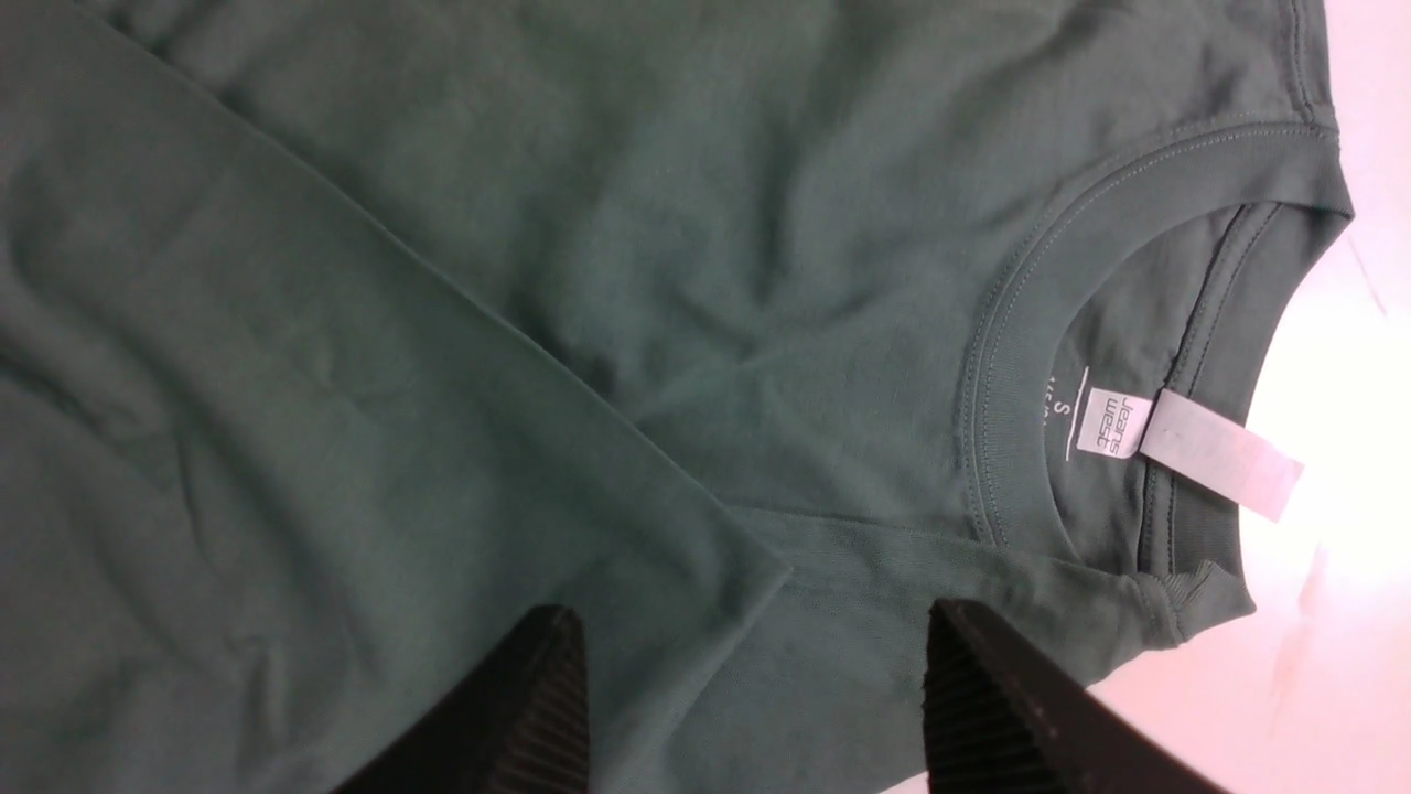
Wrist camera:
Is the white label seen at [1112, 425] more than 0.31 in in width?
Yes

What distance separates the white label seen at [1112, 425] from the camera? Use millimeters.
315 mm

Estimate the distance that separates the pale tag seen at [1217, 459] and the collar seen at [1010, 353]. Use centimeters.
7.1 cm

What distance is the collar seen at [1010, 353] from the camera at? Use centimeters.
31.0 cm

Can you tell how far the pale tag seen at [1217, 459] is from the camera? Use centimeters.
31.0 cm

